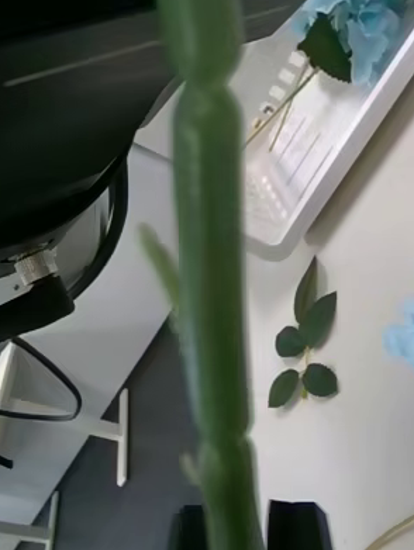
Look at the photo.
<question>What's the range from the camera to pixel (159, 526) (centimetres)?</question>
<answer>I'd estimate 238.7 cm.</answer>
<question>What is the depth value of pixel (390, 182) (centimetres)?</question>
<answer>I'd estimate 50.2 cm.</answer>
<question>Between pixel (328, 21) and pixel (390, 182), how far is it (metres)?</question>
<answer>They're about 0.177 m apart.</answer>
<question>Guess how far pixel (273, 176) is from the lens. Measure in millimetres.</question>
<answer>Somewhere near 704 mm.</answer>
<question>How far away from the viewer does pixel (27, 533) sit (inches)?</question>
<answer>Maybe 143.5 in.</answer>
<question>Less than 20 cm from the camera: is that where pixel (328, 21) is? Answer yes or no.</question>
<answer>no</answer>
